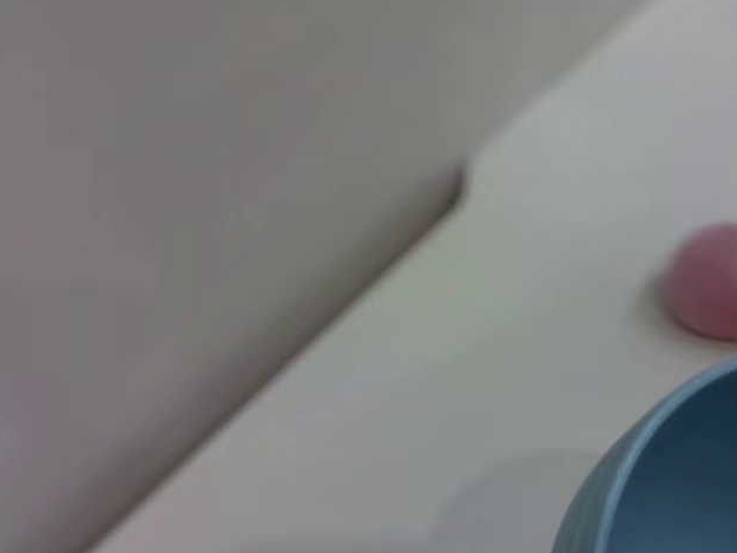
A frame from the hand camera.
### Okay, pixel (511, 300) versus pixel (294, 38): which one's closer to the camera?
pixel (294, 38)

### The pink ball @ (708, 284) and pixel (143, 123): which one is nearer to the camera?
pixel (143, 123)

### In this picture, how far from the camera is pixel (127, 104), in inches?
11.5 inches

### Which of the two, pixel (86, 359) or pixel (439, 338), is further from the camera?
pixel (439, 338)

### What is the depth value of pixel (459, 39), in inches?
17.9 inches

